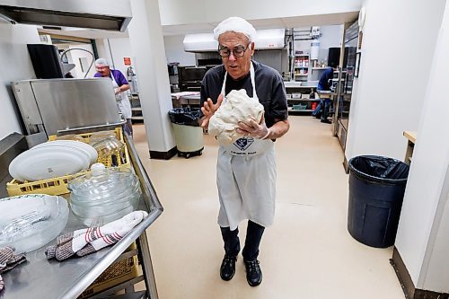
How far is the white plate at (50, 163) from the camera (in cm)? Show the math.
Edge pixels: (8, 168), (87, 155)
Physical span ≈ 34.9 cm
Apparent span = √((87 - 8)² + (168 - 155)²) = 80 px
Focal length ≈ 250 px
Distance from the camera = focal length · physical span / apparent span = 250 · 34.9 / 80 = 109.1 cm
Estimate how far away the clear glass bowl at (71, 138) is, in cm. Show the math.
Edge pixels: (57, 136), (84, 138)
Physical span ≈ 17.8 cm
Apparent span = √((84 - 57)² + (138 - 136)²) = 27 px
Distance from the camera = focal length · physical span / apparent span = 250 · 17.8 / 27 = 164.8 cm
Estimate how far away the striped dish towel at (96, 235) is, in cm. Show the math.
Edge pixels: (46, 248), (147, 215)
Physical span ≈ 30.7 cm
Apparent span = √((147 - 46)² + (248 - 215)²) = 106 px
Distance from the camera = focal length · physical span / apparent span = 250 · 30.7 / 106 = 72.4 cm
